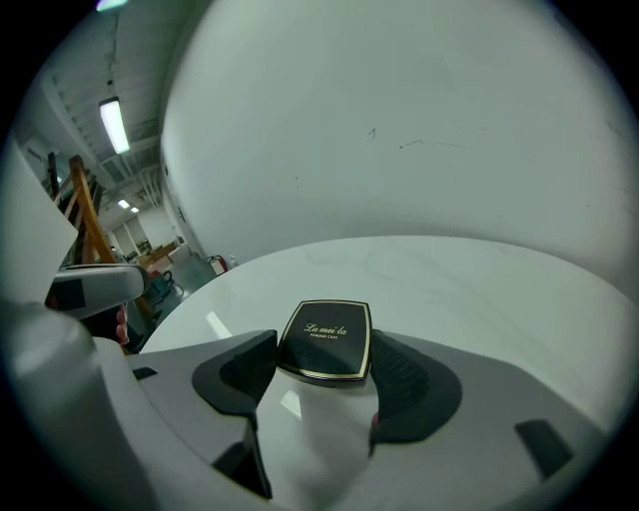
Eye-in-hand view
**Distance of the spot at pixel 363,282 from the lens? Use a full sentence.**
In camera coordinates, the spot at pixel 363,282 has a depth of 215 mm.

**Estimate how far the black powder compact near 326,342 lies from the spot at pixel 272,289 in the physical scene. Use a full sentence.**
The segment joining the spot at pixel 272,289 and the black powder compact near 326,342 has a length of 176 mm.

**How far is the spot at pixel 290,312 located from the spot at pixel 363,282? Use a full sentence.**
From the spot at pixel 290,312 to the spot at pixel 363,282 it is 112 mm.

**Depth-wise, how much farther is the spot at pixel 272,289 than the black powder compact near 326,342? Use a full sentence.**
The camera's distance to the spot at pixel 272,289 is greater than its distance to the black powder compact near 326,342 by 152 mm.

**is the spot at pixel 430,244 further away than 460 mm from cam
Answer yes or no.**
No

